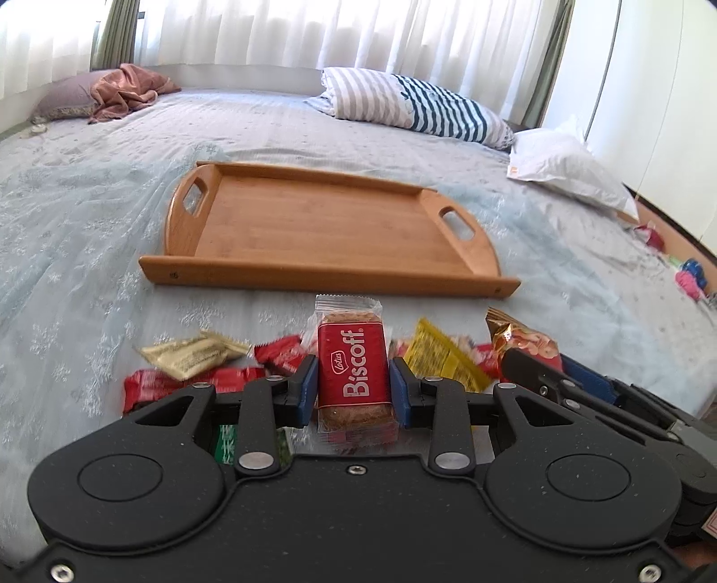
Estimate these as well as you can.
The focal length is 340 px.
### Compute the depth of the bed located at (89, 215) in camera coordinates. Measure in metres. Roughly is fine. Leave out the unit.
0.28

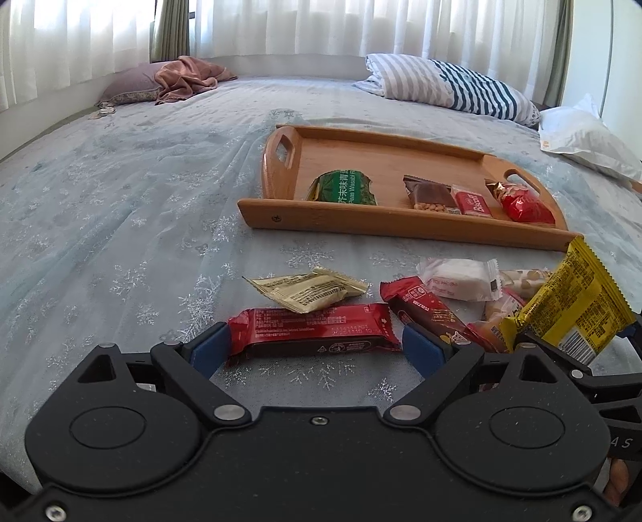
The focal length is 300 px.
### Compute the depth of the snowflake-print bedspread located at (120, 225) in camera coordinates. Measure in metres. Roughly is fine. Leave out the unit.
0.22

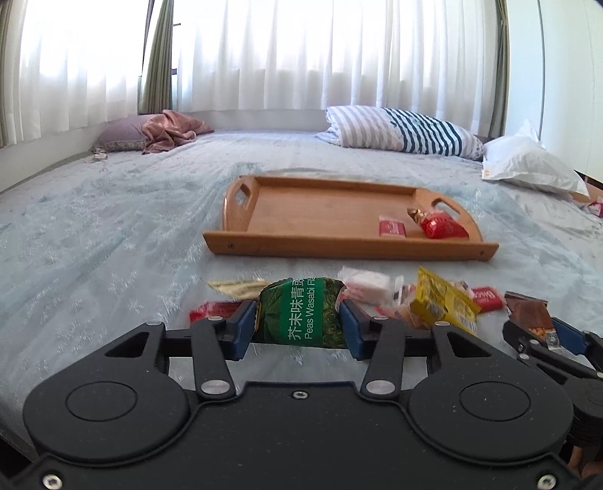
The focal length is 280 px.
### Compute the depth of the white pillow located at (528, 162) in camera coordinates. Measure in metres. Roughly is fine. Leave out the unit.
0.78

